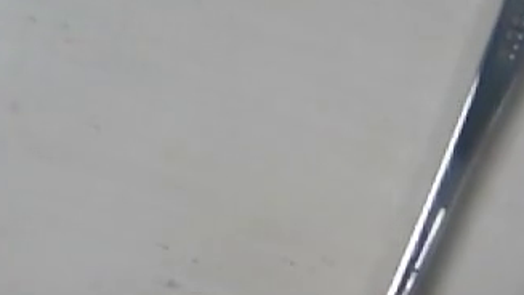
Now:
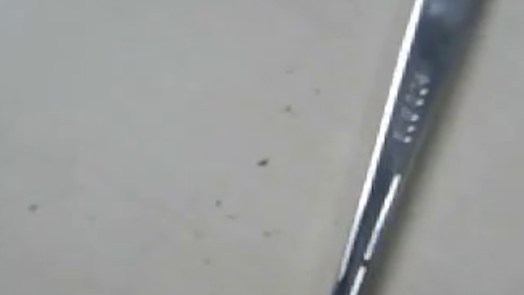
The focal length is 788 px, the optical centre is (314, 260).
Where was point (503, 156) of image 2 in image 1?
[380, 279]
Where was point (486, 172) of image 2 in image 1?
out of view
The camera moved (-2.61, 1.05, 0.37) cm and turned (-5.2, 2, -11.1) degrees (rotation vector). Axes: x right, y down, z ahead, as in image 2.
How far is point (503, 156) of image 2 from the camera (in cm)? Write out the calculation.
Match in image 1: (380, 279)
Lens distortion: small
Without the rotation = (380, 279) rotated by (5.2, -2, 11.1) degrees = (355, 218)
Parallax in x = 355 - 503 = -148 px
Pixels from centre = 355 - 314 = 41 px
Depth = (focal length × move right - pixels from centre × move ahead) / parallax = (788 × (-2.61) - 41 × 0.37) / (-148) = (-2056.68 - 15.17) / (-148) = -2071.85 / (-148) = 14.0 cm
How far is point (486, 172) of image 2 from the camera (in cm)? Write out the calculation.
Match in image 1: out of view, so can't triangulate
Estimated depth ≈ 13.9 cm
